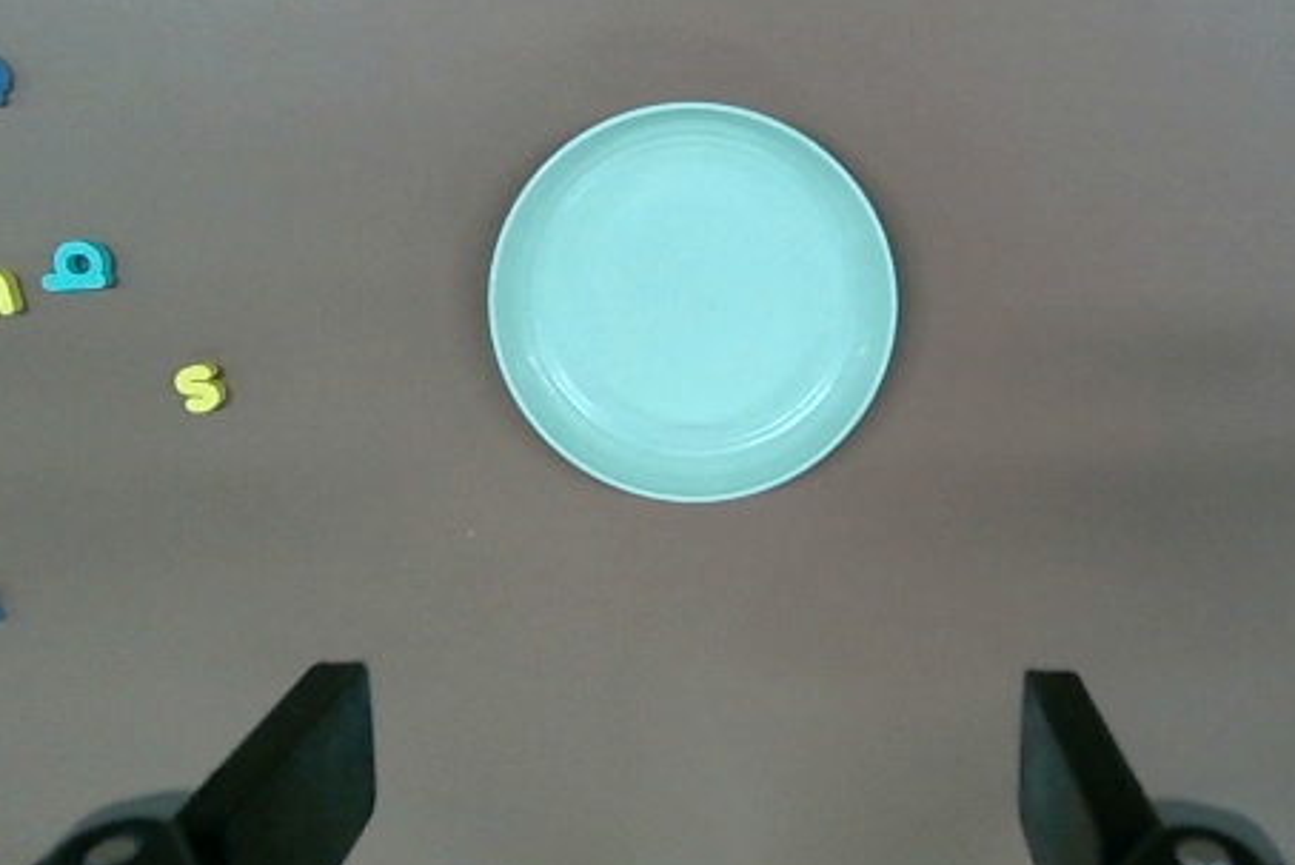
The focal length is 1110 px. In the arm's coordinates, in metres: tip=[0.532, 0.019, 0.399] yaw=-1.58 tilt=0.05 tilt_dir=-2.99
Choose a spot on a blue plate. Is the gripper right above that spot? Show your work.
Blue plate: at (694, 295)
Spot straight below the gripper: (743, 279)
Offset right in the image ≈ -0.025 m
Offset up in the image ≈ -0.008 m
Image right, in the arm's axes = (cos(yaw), sin(yaw)) = (cos(-1.58), sin(-1.58)) = (-0.009, -1.000)
Image up, in the arm's axes = (-sin(yaw), cos(yaw)) = (1.000, -0.009)
Move = offset right × image right + offset up × image up = -0.025 × (-0.009, -1.000) + (-0.008) × (1.000, -0.009) = (-0.008, 0.025) m
New position = tip + move = (0.532, 0.019) + (-0.008, 0.025) = (0.524, 0.044) m
Length of the move = √((-0.008)² + 0.025²) = 0.026 m
Lined up (within 0.02 m)? 0.026 ≥ 0.02, so no
